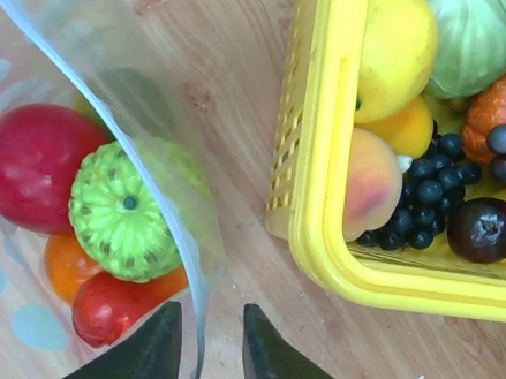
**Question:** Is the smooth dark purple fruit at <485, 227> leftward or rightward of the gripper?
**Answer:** right

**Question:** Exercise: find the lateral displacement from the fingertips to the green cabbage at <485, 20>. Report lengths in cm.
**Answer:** 17 to the right

